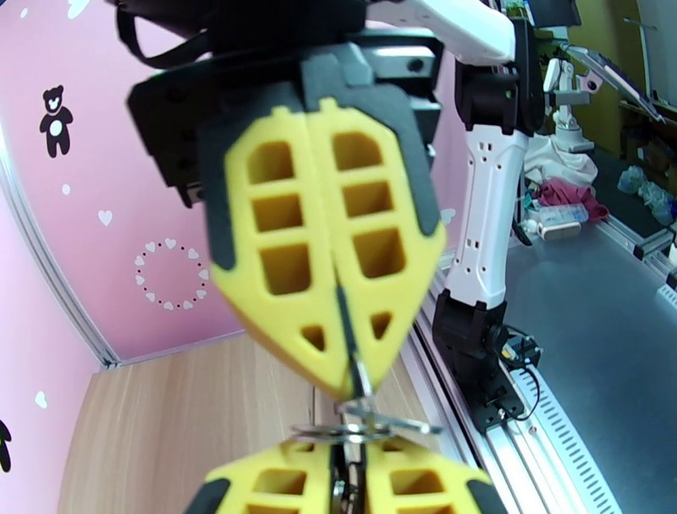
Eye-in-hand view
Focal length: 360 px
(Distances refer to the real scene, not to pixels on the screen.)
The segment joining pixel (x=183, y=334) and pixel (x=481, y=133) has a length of 72 cm.
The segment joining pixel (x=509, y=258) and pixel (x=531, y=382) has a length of 30 cm.
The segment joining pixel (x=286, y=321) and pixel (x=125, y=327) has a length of 83 cm.
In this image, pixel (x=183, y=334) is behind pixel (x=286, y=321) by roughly 67 cm.
